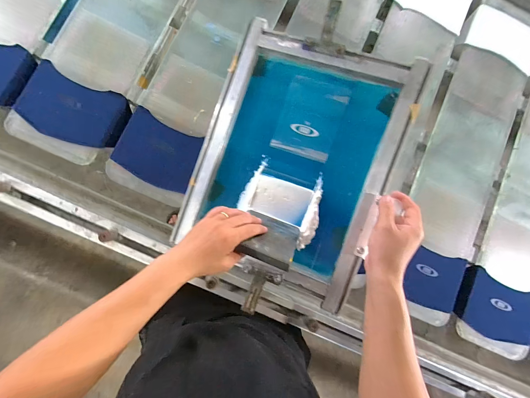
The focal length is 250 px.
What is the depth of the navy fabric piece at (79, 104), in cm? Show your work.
Endpoints: (24, 87), (122, 132)
Actual span ≈ 23.9 cm
Span in the image = √((122 - 24)² + (132 - 87)²) = 108 px
Distance = focal length · actual span / span in the image = 250 · 23.9 / 108 = 55.3 cm
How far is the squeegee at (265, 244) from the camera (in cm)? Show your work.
Endpoints: (235, 247), (289, 267)
Actual span ≈ 10.5 cm
Span in the image = √((289 - 235)² + (267 - 247)²) = 58 px
Distance = focal length · actual span / span in the image = 250 · 10.5 / 58 = 45.3 cm
